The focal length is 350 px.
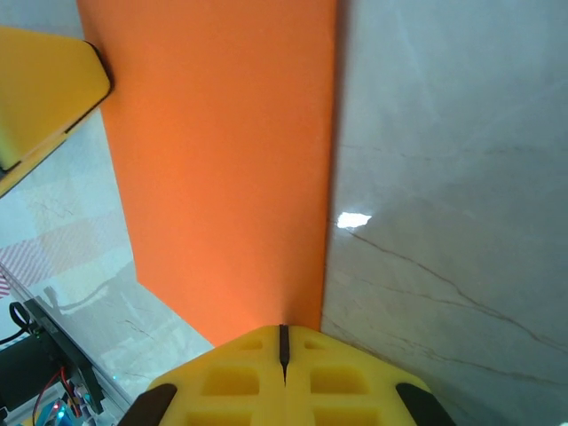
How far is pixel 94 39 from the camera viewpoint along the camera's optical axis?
0.346 feet

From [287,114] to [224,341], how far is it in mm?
87

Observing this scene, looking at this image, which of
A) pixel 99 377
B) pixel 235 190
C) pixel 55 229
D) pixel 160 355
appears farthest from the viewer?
pixel 99 377

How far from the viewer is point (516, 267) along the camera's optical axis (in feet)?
0.165

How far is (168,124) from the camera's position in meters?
0.095

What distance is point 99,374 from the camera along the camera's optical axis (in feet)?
1.060

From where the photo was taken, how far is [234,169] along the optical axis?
0.273 feet

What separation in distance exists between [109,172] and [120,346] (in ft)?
0.470

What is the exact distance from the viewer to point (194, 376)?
6.5 centimetres

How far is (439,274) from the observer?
5.9cm

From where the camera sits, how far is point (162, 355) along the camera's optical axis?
0.574 feet

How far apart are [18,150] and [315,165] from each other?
7.4cm

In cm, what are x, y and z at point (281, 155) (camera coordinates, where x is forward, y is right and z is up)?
(7.1, 0.0, 1.2)

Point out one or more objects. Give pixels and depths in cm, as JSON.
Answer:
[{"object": "paper", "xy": [223, 169], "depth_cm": 8.6}]

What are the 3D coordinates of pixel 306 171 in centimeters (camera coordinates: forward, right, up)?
(6.9, 0.5, 0.8)

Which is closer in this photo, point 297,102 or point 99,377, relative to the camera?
point 297,102

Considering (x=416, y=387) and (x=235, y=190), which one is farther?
(x=235, y=190)

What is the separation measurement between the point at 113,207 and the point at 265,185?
0.316 ft
